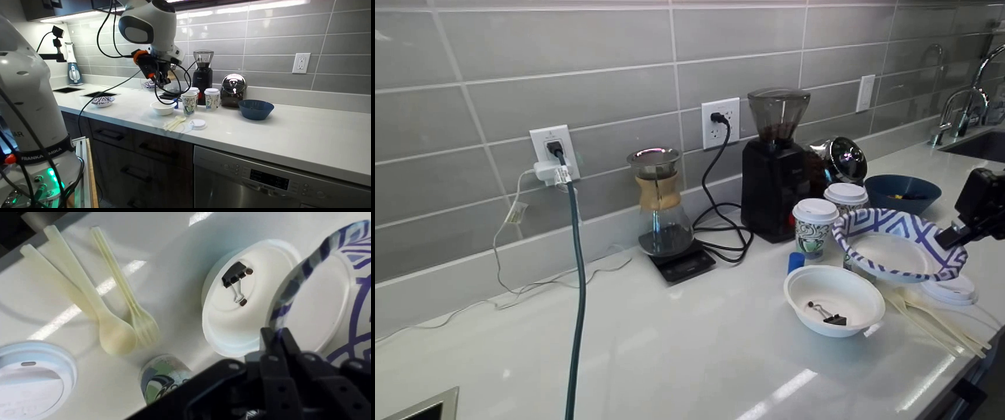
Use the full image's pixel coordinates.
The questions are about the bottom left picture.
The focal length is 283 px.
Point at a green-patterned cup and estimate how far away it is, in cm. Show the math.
Pixel: (165, 377)
Edge pixels: (140, 387), (182, 362)
Apparent span = √((182 - 140)² + (387 - 362)²) = 49 px
Actual span ≈ 5.8 cm
Depth = focal length × actual span / apparent span = 283 × 5.8 / 49 = 33.5 cm
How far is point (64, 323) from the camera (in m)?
0.280
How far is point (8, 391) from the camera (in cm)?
26.2
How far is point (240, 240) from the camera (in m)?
0.353
